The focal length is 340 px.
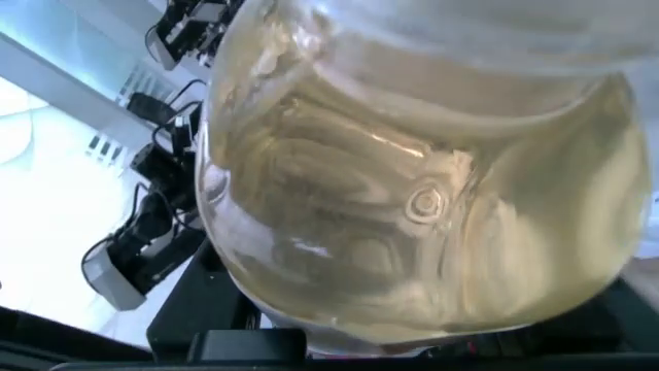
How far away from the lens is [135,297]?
600 millimetres

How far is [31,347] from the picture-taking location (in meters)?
0.238

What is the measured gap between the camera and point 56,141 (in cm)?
221.6

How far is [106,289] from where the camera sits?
57.6cm

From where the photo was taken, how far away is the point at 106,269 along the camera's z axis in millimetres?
567

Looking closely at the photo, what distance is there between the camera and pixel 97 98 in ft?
7.680
